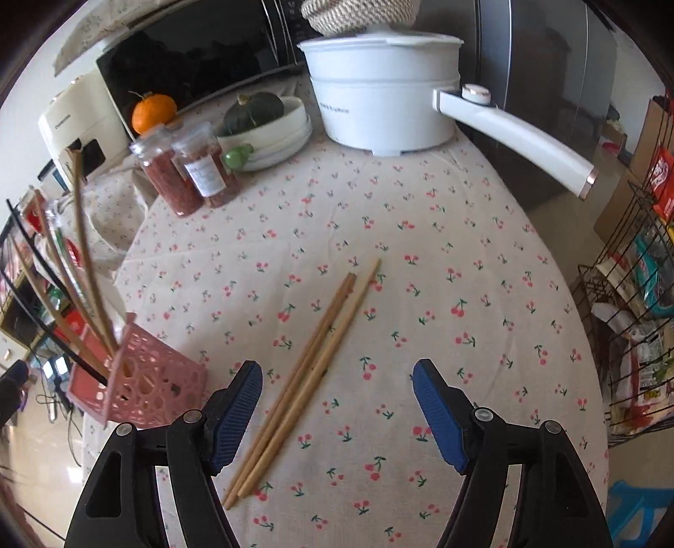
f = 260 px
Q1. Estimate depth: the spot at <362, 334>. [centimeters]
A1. Around 20.6 cm

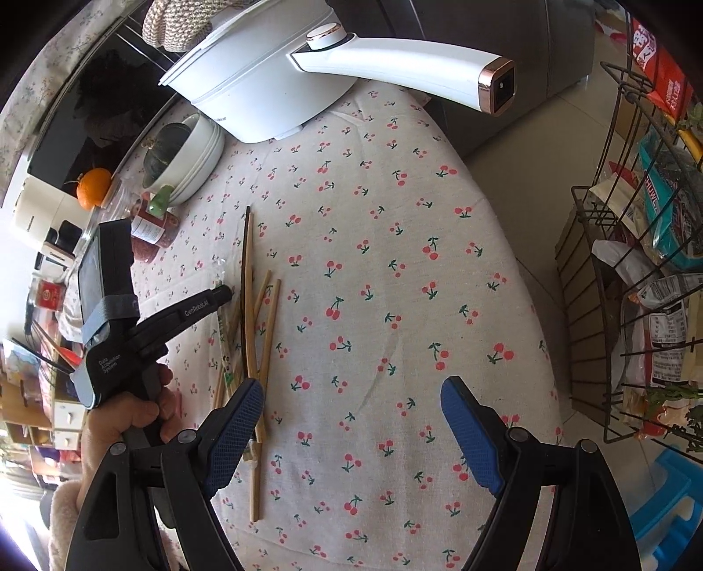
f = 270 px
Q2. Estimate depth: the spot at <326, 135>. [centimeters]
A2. Around 26.3 cm

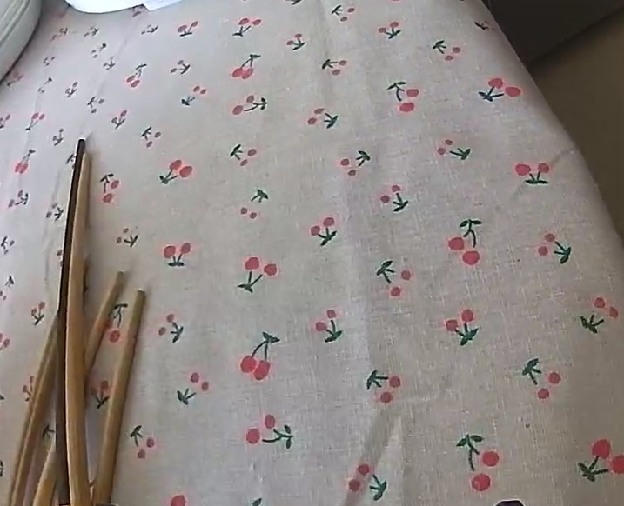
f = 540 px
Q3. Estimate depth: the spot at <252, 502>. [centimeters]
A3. Around 17.0 cm

